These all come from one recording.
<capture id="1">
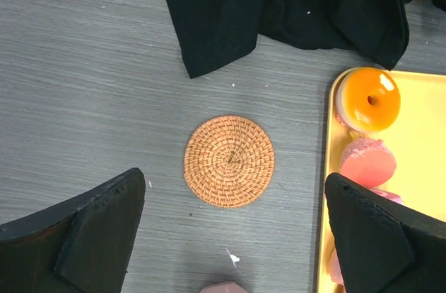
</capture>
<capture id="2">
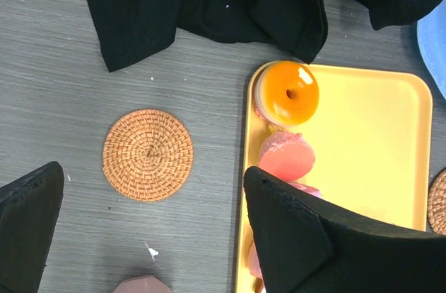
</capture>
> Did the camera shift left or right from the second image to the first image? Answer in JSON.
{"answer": "left"}
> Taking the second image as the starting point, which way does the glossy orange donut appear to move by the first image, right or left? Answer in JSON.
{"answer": "right"}
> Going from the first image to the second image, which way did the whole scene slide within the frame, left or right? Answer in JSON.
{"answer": "left"}
